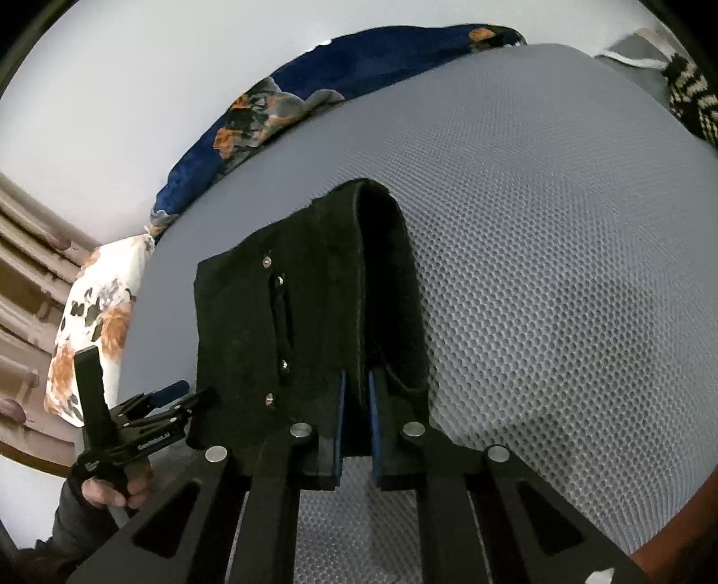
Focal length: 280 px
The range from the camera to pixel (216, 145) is 0.466 meters.
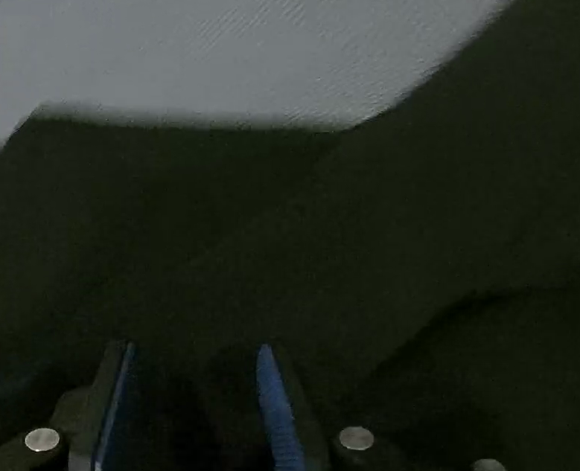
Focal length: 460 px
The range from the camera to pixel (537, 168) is 0.168 meters.
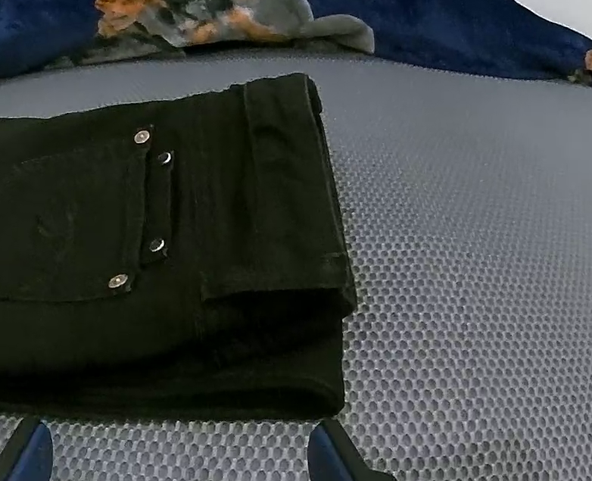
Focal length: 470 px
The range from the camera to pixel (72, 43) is 0.445 meters.
